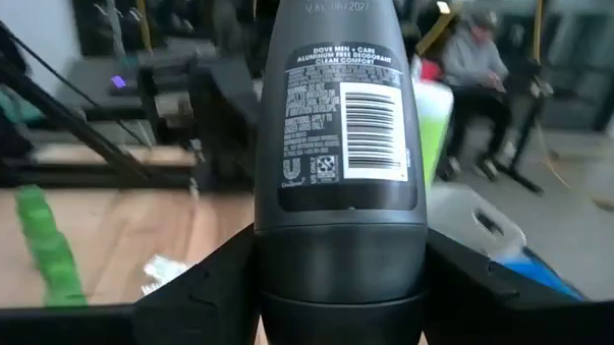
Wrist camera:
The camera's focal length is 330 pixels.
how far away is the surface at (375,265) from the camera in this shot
About 70 mm.
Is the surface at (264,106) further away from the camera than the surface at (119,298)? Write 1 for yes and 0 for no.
0
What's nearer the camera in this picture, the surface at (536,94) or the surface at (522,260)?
The surface at (522,260).
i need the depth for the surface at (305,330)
About 71 mm.
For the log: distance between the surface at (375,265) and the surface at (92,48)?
About 3396 mm.
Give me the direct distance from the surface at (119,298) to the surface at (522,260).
About 455 mm.
